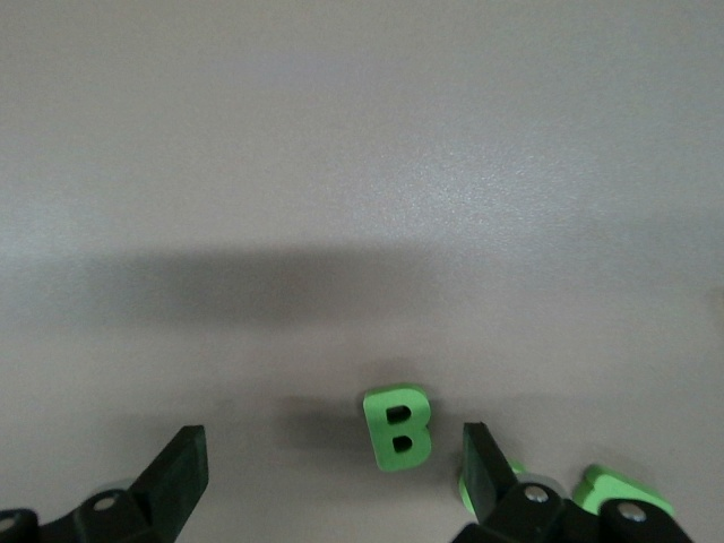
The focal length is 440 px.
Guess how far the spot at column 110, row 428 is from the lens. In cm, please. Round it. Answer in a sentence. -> The spot at column 110, row 428 appears at a camera distance of 18 centimeters.
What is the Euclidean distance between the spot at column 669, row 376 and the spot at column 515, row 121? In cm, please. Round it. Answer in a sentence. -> The segment joining the spot at column 669, row 376 and the spot at column 515, row 121 has a length of 12 centimeters.
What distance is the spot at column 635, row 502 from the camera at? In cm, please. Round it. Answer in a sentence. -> The spot at column 635, row 502 has a depth from the camera of 10 centimeters.
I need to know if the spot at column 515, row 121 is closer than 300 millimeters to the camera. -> yes
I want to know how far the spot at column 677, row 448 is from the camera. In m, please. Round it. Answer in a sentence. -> The spot at column 677, row 448 lies at roughly 0.17 meters from the camera.
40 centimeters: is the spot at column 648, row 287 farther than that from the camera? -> no
